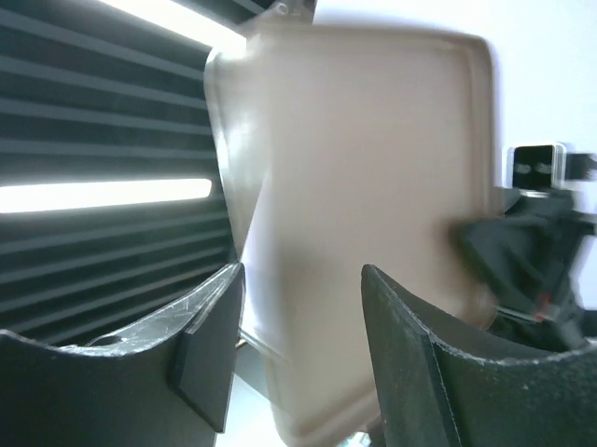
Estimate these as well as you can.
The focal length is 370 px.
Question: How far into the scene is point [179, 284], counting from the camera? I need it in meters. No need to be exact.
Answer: About 2.75 m

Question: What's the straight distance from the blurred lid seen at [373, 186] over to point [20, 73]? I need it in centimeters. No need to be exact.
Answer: About 190 cm

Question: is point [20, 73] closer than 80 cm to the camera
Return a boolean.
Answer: False

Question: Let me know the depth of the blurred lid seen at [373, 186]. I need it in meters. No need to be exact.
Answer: About 0.18 m

